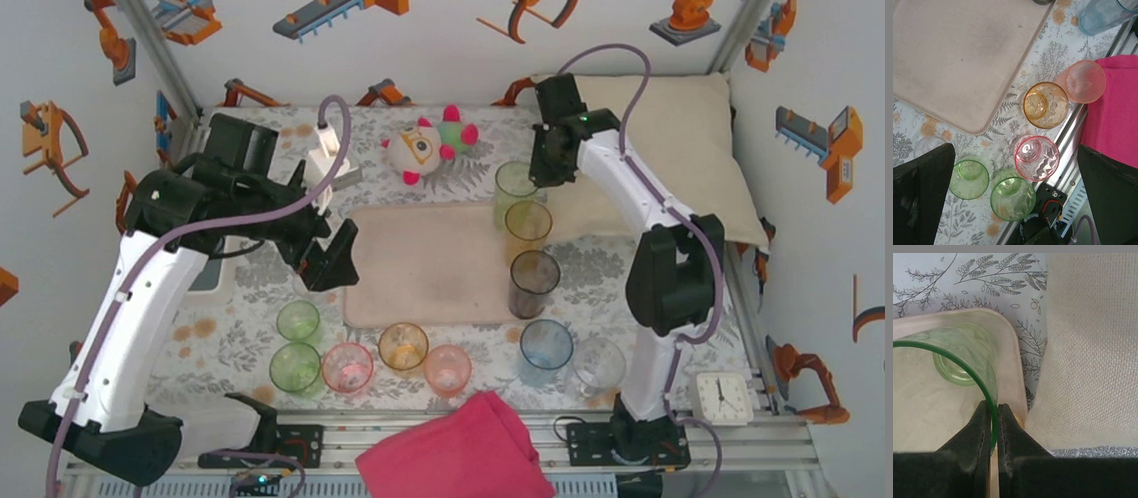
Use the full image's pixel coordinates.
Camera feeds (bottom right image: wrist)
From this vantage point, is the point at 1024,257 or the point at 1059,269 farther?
the point at 1024,257

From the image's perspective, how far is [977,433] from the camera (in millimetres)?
98

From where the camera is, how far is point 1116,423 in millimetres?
178

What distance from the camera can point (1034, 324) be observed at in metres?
0.258

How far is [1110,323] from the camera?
5.81 inches

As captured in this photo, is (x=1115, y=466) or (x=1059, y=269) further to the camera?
(x=1059, y=269)

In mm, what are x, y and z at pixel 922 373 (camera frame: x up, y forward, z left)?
(2, 197, 66)

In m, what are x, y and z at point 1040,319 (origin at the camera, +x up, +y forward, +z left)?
(0.051, 0.256, -0.022)

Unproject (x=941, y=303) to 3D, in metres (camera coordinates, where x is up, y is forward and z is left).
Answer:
(0.067, 0.256, 0.068)

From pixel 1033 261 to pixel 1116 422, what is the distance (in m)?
0.148

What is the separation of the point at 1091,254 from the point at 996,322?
0.412 feet

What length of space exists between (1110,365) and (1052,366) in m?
0.046

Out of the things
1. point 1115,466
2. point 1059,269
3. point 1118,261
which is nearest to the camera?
point 1115,466

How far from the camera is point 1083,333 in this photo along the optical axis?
0.530 feet

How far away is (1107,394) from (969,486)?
0.136m

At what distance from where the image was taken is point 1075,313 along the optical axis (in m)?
0.161

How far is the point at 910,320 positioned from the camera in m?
0.258

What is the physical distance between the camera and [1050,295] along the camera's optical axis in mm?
180

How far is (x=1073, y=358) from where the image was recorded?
175 millimetres

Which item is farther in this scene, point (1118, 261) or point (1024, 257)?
point (1024, 257)

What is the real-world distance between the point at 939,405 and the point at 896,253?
0.146 m

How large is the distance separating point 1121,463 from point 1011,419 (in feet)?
0.271

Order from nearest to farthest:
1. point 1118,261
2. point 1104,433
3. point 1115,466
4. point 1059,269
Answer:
point 1115,466, point 1118,261, point 1059,269, point 1104,433
